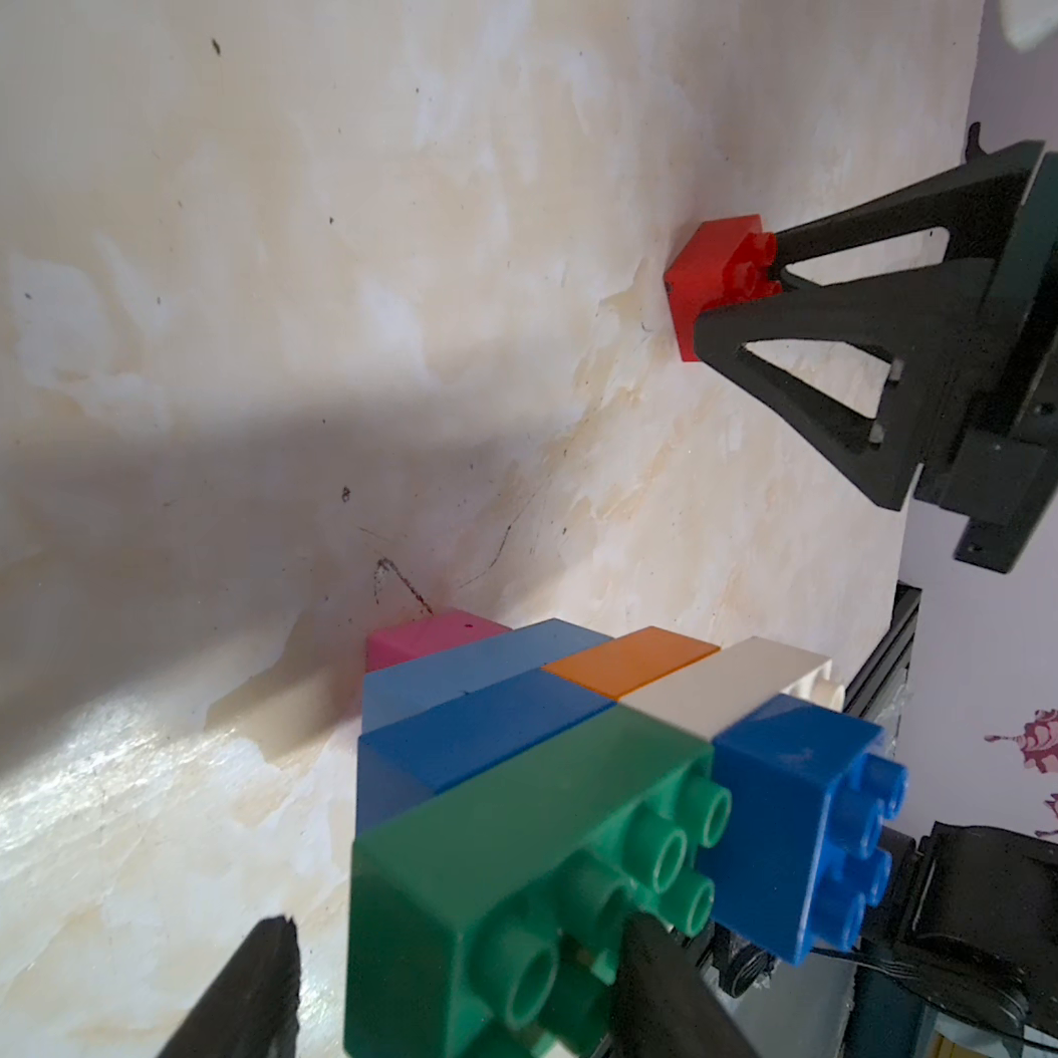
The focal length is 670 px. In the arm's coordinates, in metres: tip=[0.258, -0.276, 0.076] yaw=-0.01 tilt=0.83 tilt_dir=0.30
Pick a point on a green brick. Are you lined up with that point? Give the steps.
Green brick: pixel (480, 834)
Spot straight below the gripper: (449, 960)
Offset right in the picture ~ -0.002 m
Offset up in the picture ~ 0.023 m
Picture right, in the arm's axes = (cos(yaw), sin(yaw)) = (cos(-0.01), sin(-0.01)) = (1.000, -0.010)
Picture up, in the arm's axes = (-sin(yaw), cos(yaw)) = (0.010, 1.000)
Move = offset right * picture right + offset up * picture up = -0.002 * (1.000, -0.010) + 0.023 * (0.010, 1.000) = (-0.002, 0.023) m
Goal = tip + move = (0.258, -0.276) + (-0.002, 0.023) = (0.256, -0.253) m
Length of the move = sqrt((-0.002)**2 + 0.023**2) = 0.023 m
Lined up (within 0.02 m)? 0.023 >= 0.02, so no
